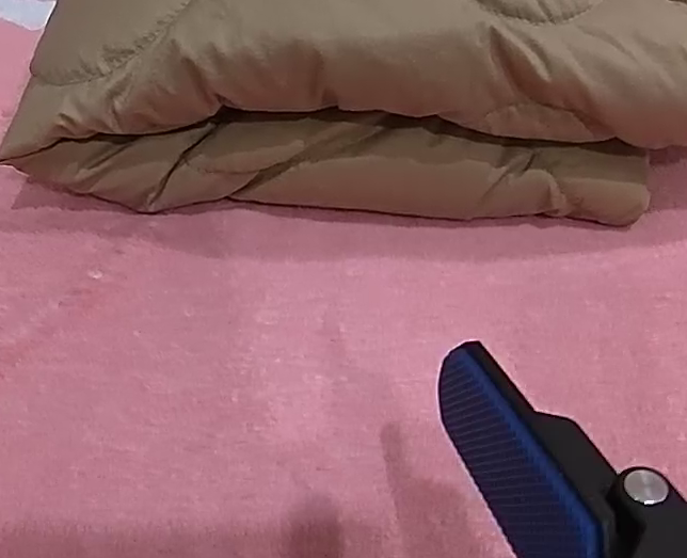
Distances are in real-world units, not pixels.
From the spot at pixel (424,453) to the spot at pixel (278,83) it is 103 mm.
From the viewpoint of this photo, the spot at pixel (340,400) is 170 mm away.
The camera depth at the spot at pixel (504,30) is 164 mm.
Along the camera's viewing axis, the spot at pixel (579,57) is 168 mm out.
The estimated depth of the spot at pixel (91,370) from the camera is 169 mm.
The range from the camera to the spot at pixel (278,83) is 169 mm.
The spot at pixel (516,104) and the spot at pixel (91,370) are 139 mm apart.
